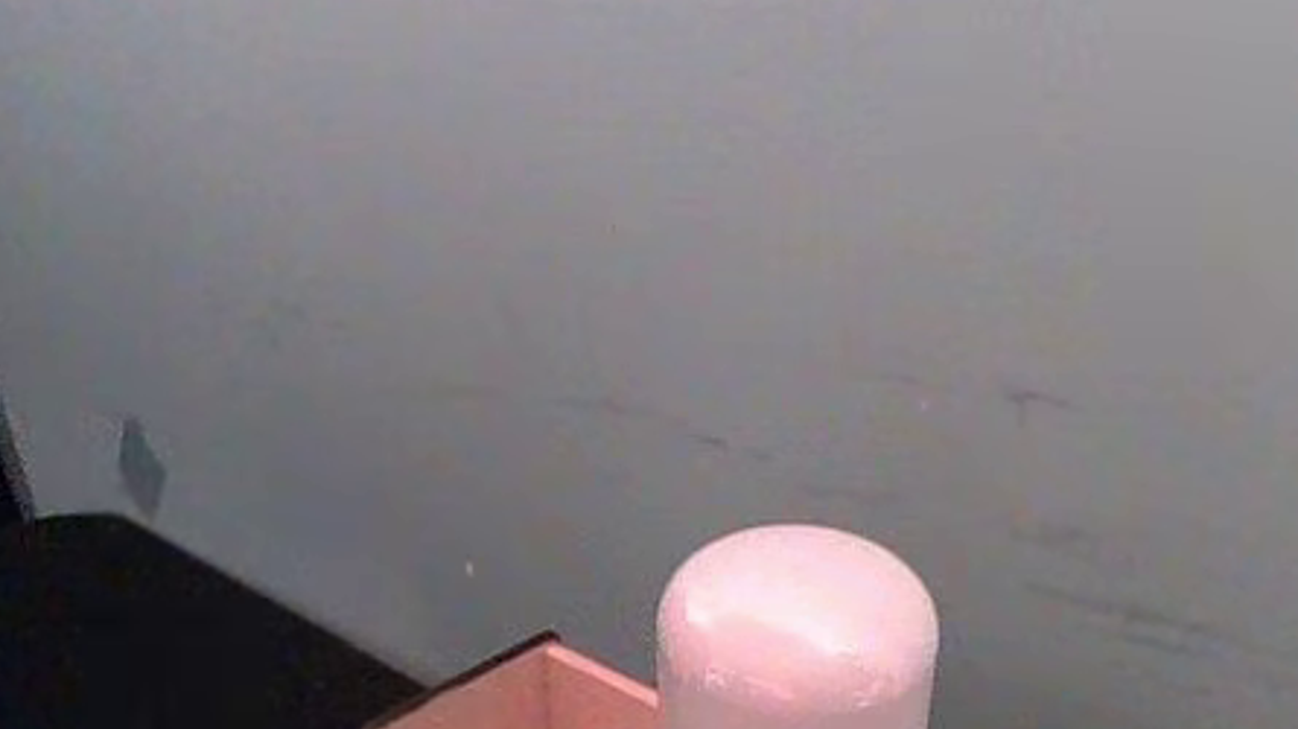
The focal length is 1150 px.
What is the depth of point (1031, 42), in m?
0.300
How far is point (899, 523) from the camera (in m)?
0.382
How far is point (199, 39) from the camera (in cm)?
54.7
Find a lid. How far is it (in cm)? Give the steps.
Pixel: (797, 628)
Edges: (660, 682), (931, 682)
Size in the image = 931 - 660 = 271 px
Actual size ≈ 3.1 cm
Depth = focal length × actual size / size in the image = 1150 × 3.1 / 271 = 13.2 cm
